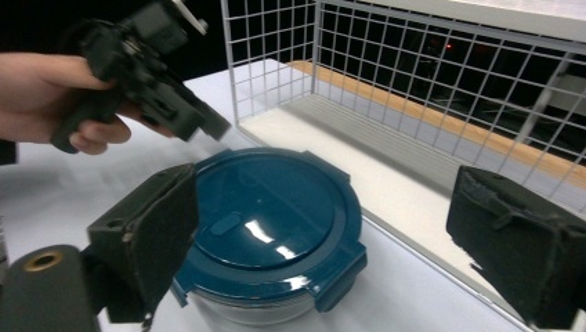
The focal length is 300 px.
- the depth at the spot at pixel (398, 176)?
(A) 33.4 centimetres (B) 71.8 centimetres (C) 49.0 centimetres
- (A) 33.4 centimetres
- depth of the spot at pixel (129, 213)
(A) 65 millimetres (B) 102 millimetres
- (A) 65 millimetres
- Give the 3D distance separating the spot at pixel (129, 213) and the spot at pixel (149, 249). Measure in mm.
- 9 millimetres
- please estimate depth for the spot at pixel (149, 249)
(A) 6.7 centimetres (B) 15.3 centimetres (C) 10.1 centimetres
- (A) 6.7 centimetres
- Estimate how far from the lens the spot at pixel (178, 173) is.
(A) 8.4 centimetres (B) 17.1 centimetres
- (A) 8.4 centimetres
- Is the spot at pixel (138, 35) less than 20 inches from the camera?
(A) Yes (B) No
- (A) Yes
